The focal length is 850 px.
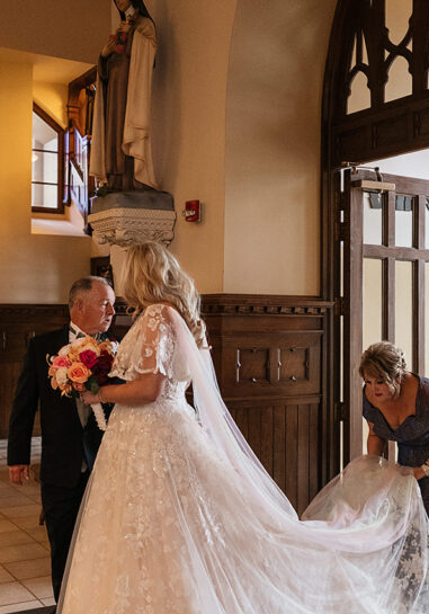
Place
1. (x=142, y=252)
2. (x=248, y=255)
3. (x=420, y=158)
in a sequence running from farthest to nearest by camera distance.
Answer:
(x=420, y=158) > (x=248, y=255) > (x=142, y=252)

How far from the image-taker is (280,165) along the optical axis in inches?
217

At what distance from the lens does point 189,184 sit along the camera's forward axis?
575 centimetres

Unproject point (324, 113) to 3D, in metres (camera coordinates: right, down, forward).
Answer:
(0.73, -1.28, 5.60)

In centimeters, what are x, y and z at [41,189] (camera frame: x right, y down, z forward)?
(-246, -166, 1203)

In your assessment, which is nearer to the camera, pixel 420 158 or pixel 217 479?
pixel 217 479

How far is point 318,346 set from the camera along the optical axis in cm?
566

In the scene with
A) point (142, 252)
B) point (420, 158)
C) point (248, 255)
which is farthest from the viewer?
point (420, 158)

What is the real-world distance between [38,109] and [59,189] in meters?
1.14

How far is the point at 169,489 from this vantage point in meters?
3.35

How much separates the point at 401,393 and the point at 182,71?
2872 mm

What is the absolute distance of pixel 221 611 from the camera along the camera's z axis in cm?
332

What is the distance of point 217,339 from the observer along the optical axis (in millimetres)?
5345

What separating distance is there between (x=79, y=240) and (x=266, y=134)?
6371 mm

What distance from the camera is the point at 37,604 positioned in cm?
463

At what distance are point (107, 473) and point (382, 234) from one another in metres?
3.05

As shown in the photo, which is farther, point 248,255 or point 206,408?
point 248,255

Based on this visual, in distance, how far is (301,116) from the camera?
557 cm

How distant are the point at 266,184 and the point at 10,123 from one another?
652 centimetres

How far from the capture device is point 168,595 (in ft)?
10.7

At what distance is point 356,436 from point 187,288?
2596mm

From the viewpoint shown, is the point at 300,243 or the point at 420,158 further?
the point at 420,158

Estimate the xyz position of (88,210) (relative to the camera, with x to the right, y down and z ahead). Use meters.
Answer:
(-1.71, -1.32, 11.51)
